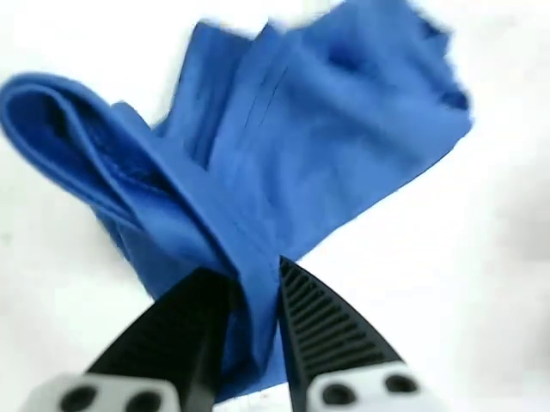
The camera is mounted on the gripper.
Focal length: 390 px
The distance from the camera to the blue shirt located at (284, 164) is 206mm.
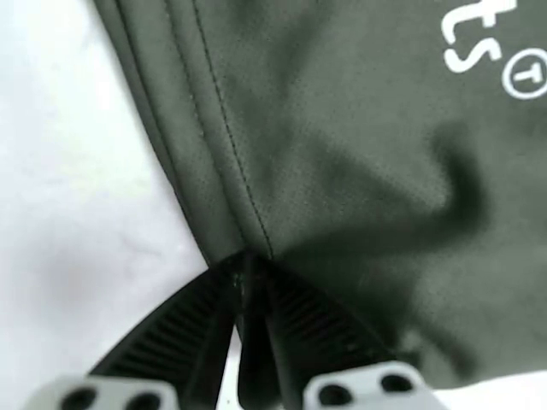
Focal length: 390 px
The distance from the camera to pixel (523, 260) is 113mm.
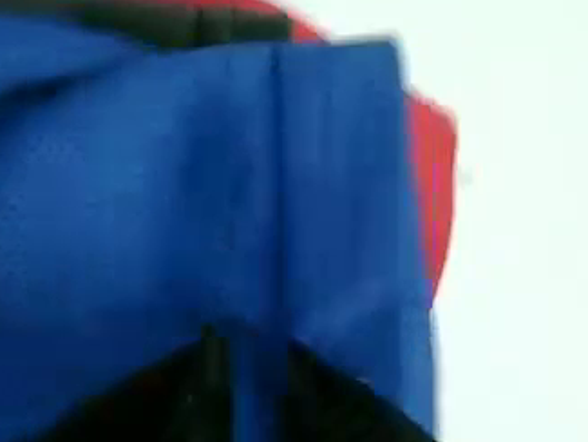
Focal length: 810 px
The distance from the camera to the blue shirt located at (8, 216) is 140mm.
